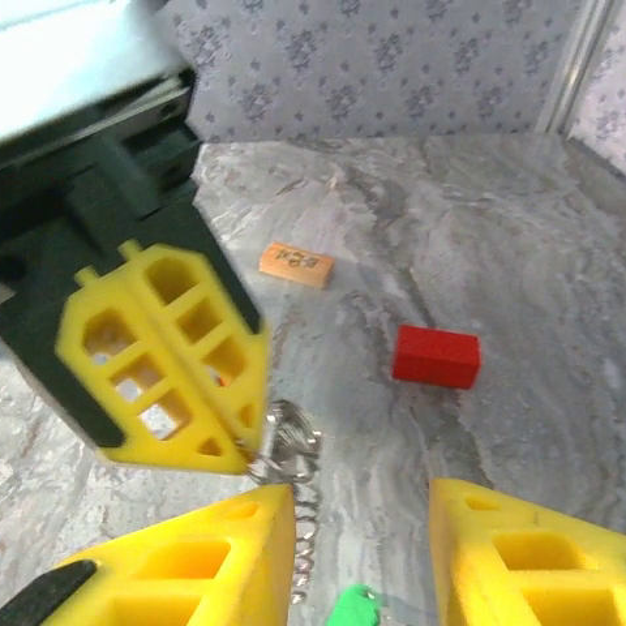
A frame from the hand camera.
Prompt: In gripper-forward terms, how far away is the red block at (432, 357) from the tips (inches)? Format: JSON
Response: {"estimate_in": 9.6}

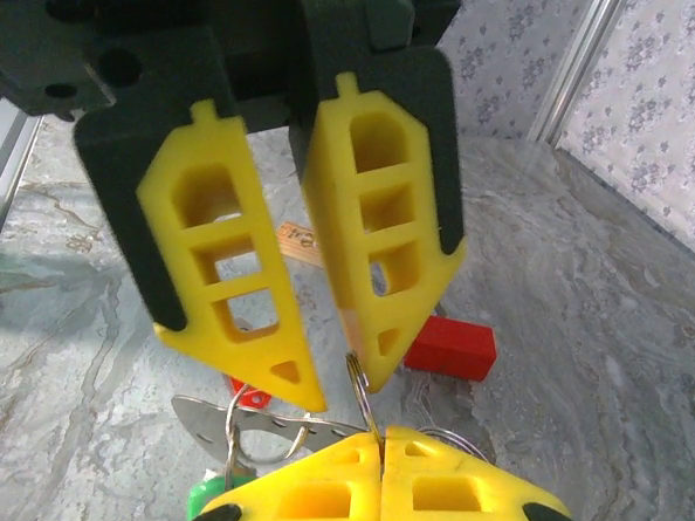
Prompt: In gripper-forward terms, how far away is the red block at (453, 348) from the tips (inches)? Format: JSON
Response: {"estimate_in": 7.7}

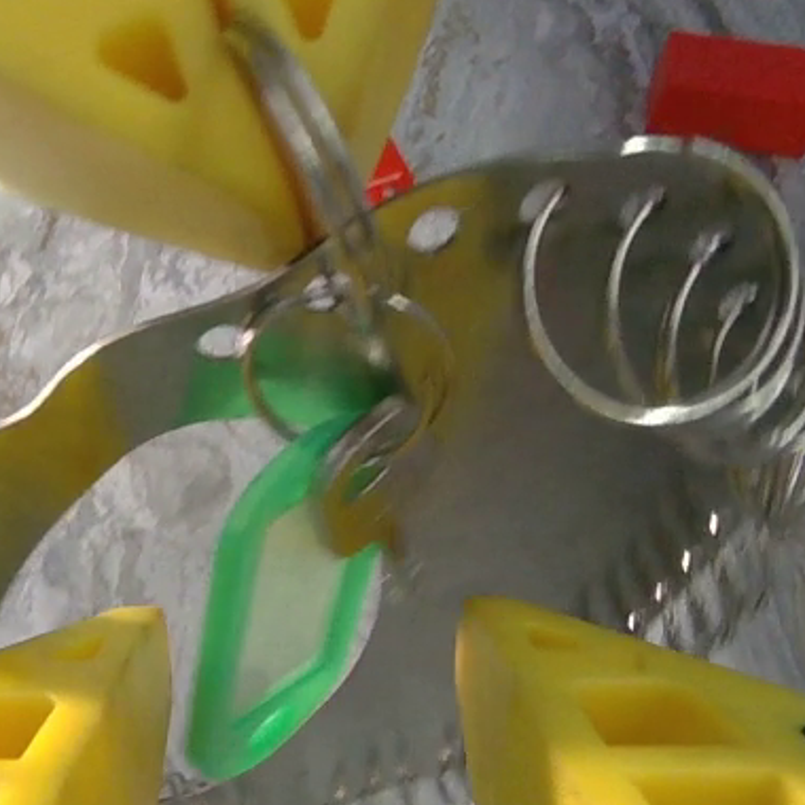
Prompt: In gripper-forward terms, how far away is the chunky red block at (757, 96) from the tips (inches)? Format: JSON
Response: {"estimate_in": 9.4}

